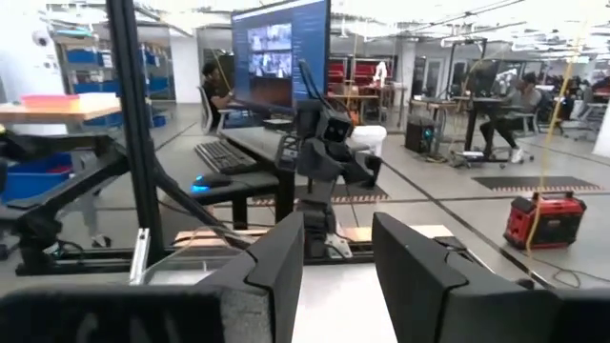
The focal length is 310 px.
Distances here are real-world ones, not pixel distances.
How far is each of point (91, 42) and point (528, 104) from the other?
20.298ft

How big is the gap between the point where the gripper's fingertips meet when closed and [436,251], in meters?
0.040

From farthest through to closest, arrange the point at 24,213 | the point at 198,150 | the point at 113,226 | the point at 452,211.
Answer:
1. the point at 452,211
2. the point at 113,226
3. the point at 198,150
4. the point at 24,213

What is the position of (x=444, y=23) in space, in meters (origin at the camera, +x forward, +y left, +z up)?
(4.910, -2.172, 2.403)

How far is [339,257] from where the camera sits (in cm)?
72.1

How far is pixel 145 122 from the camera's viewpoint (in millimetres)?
584

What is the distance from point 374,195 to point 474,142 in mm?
2477

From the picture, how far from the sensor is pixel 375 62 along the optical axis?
530.7cm

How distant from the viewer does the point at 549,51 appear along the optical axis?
4887mm

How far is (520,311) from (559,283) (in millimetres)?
2641

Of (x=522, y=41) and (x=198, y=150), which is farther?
(x=522, y=41)

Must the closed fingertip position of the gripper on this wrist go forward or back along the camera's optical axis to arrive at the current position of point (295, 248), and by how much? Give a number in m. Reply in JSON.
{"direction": "back", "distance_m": 0.021}

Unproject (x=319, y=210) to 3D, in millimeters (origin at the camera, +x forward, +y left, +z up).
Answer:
(690, -24, -82)

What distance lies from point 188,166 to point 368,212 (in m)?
2.035

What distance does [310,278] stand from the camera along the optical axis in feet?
2.198

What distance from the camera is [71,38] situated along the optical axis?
3.986 metres

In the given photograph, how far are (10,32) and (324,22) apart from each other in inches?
142.22

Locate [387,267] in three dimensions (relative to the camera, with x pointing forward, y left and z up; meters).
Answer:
(0.090, -0.023, -0.027)

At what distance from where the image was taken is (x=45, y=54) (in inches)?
125.98

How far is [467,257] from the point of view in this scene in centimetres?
73.3

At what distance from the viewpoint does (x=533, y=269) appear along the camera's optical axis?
84.23 inches

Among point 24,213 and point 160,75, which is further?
point 160,75

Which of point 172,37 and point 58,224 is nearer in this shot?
point 58,224

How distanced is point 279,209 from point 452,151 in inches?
160.55

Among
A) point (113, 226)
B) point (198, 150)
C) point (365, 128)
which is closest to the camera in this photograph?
point (198, 150)

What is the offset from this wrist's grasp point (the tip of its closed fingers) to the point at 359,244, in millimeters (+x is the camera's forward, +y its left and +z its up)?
(671, -118, -161)

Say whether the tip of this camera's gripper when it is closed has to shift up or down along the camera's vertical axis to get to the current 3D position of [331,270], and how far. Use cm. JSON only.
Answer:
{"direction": "down", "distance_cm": 20.0}
